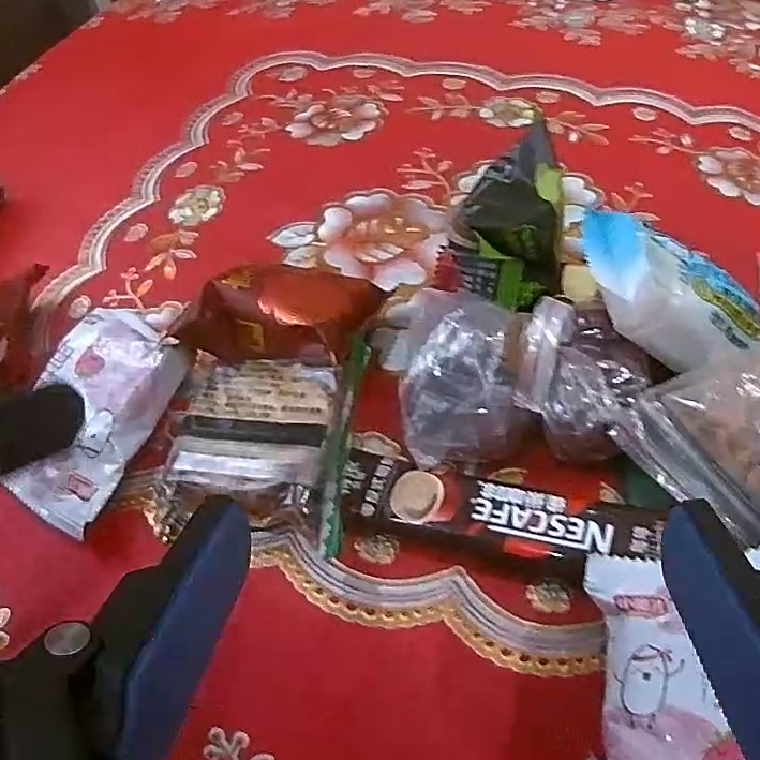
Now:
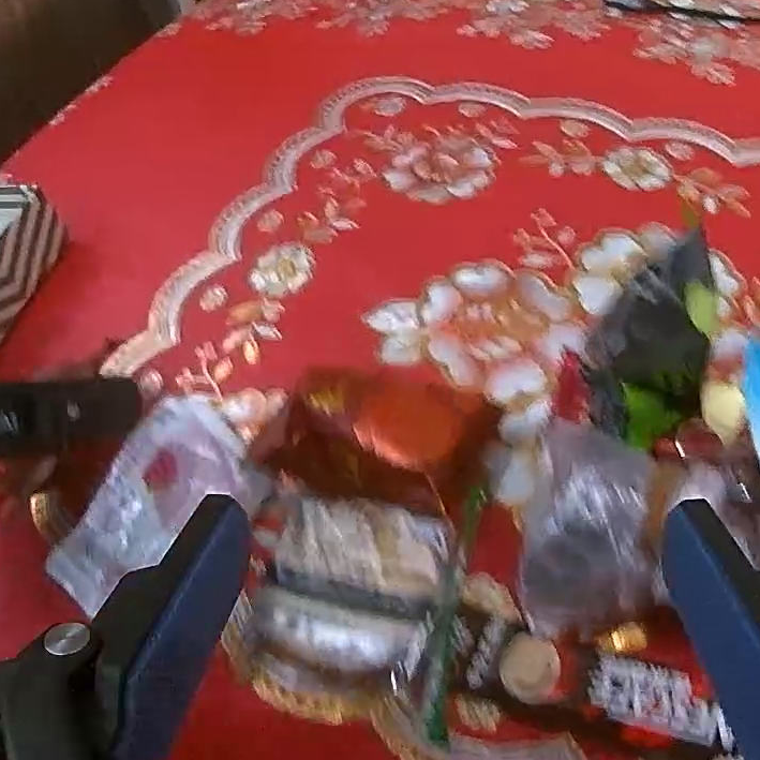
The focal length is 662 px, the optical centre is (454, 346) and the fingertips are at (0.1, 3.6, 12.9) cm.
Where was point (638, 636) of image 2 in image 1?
[517, 472]
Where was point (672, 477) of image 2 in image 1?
[528, 317]
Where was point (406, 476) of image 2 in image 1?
[301, 334]
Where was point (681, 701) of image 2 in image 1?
[557, 518]
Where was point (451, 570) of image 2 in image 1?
[341, 404]
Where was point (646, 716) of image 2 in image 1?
[525, 531]
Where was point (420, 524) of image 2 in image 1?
[314, 371]
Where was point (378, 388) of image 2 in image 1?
[278, 272]
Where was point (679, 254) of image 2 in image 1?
[527, 145]
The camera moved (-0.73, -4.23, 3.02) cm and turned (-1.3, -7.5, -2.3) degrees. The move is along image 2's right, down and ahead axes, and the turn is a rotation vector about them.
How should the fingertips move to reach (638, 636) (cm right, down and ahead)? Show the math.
In image 1: (517, 472)
Lens distortion: too large to triangulate
Estimated depth ≈ 15.4 cm
Right of the camera ≈ 4.7 cm
Down from the camera ≈ 7.4 cm
From the fingertips = (right, down, depth) - fingertips = (4.7, 7.4, 15.4) - (0.1, 3.6, 12.9) = (4.6, 3.8, 2.5) cm
Would closing now pinch that exact spot? no
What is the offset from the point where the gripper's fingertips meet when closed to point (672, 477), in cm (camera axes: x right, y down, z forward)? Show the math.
In image 1: (528, 317)
Lens distortion: small
Corrected for the turn = (528, 317) rotated by (1.3, 7.5, 2.3) degrees = (619, 306)
Disparity in y = 306 - 477 = -171 px
Pixels from centre = 306 - 346 = -40 px
Depth = (focal length * move down - pixels from centre * move ahead) / disparity = (662 * (-4.23) - (-40) * 3.02) / (-171) = (-2800.26 - (-120.8)) / (-171) = -2679.46 / (-171) = 15.7 cm
Right of the camera ≈ 5.5 cm
Down from the camera ≈ 3.3 cm
From the fingertips = (right, down, depth) - fingertips = (5.5, 3.3, 15.7) - (0.1, 3.6, 12.9) = (5.4, -0.3, 2.8) cm
Would closing now pinch that exact spot? no
